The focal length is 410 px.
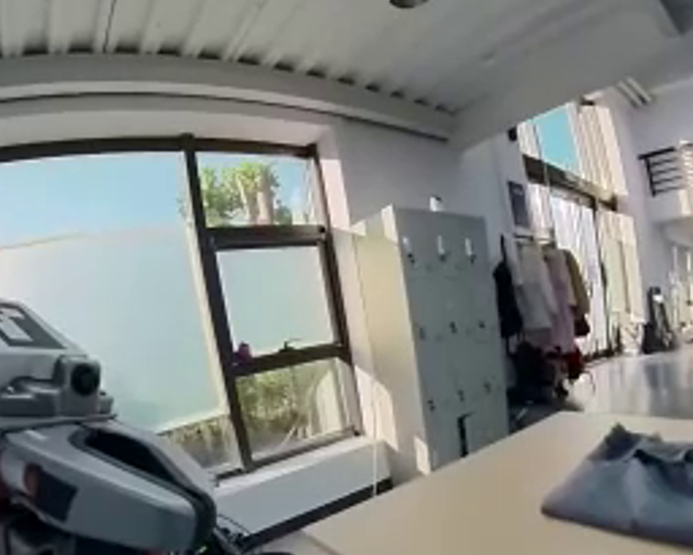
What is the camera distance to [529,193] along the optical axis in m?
4.37

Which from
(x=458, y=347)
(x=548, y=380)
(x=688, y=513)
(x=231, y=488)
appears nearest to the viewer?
(x=688, y=513)

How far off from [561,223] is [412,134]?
2842 mm

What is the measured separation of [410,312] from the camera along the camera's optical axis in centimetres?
245.2

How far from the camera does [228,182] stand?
9.319 ft

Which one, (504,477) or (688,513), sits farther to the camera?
(504,477)

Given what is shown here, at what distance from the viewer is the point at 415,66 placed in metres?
2.95

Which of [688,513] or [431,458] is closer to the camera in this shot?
[688,513]

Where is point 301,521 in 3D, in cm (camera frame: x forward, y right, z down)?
(220.0, -29.2, 148.0)

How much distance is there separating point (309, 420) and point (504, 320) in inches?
73.39

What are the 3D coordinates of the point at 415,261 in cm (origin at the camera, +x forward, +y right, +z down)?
(256.1, 41.8, -10.7)

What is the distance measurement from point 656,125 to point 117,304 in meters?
8.19

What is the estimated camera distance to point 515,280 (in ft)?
11.37

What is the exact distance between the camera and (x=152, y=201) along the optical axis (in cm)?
251.8

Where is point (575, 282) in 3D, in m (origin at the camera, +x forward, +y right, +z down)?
(3.729, 2.176, -0.056)

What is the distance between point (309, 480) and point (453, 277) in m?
1.63

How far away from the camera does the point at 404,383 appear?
98.04 inches

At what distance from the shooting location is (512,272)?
11.440 ft

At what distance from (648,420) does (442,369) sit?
157.7cm

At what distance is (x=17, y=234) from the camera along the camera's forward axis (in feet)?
6.74

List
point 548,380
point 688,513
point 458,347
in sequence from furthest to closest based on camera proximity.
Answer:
point 548,380 > point 458,347 > point 688,513

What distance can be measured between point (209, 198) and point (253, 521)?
2.06 meters
